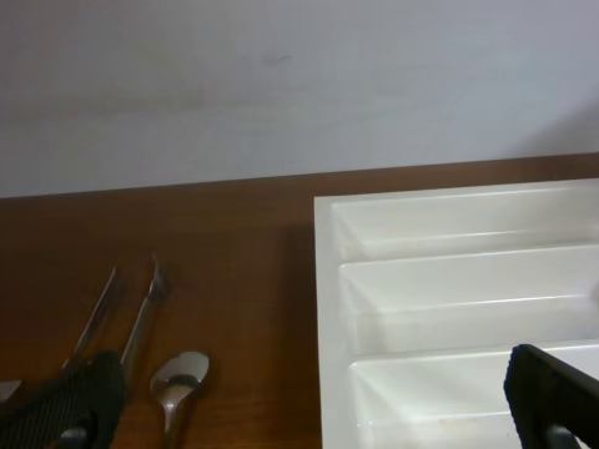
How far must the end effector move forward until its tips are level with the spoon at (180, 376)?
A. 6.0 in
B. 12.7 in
A.
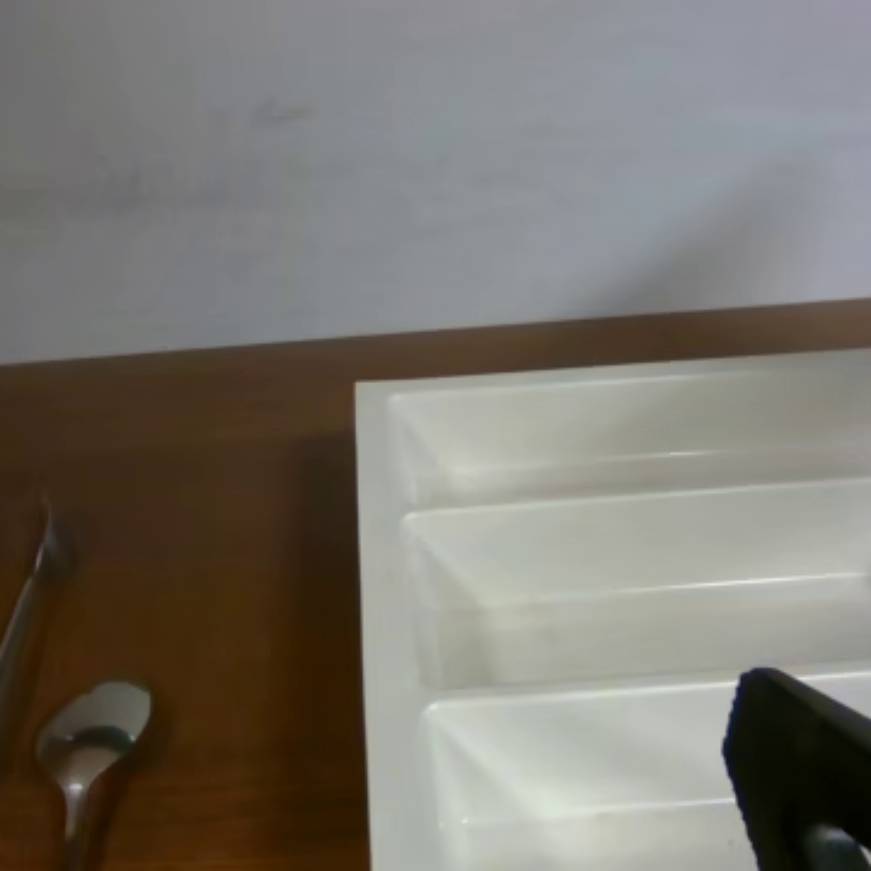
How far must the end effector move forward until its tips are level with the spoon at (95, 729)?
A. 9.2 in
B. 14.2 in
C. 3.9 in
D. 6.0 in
D.
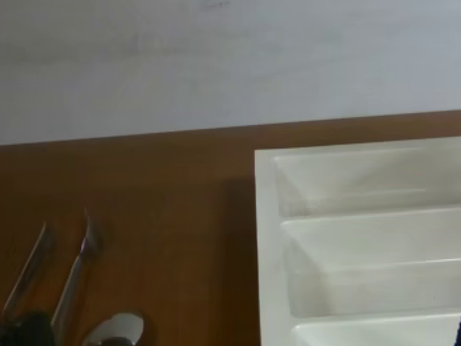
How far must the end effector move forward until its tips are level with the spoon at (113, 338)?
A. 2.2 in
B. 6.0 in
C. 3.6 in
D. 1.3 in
B.
